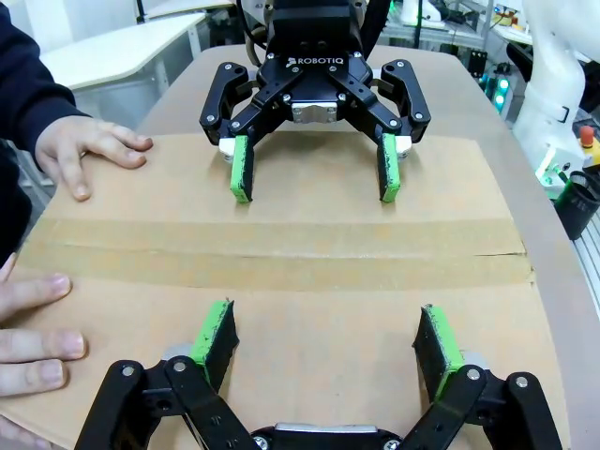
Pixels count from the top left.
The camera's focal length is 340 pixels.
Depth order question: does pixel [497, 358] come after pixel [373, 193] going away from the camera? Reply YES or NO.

NO

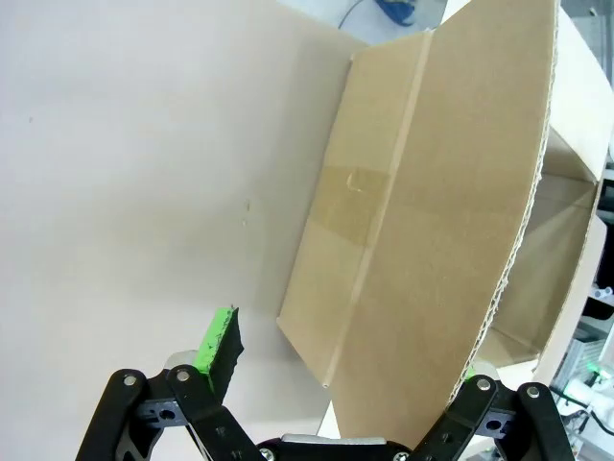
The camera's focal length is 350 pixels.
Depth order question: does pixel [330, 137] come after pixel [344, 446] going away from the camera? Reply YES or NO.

YES

